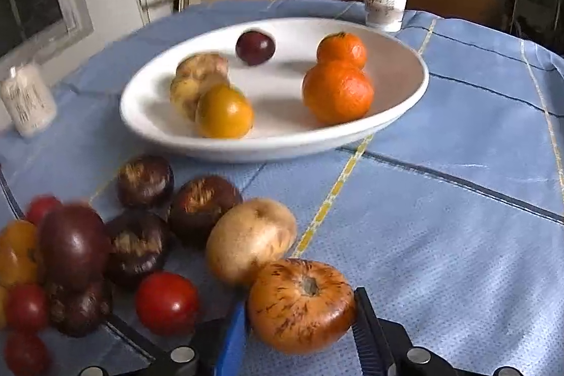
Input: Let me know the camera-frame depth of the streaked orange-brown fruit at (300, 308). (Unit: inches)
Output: 4.1 inches
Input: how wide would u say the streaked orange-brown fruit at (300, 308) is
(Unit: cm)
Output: 3.9 centimetres
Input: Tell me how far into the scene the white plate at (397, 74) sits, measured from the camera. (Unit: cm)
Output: 24.3 centimetres
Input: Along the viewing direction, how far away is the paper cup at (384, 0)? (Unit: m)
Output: 0.346 metres
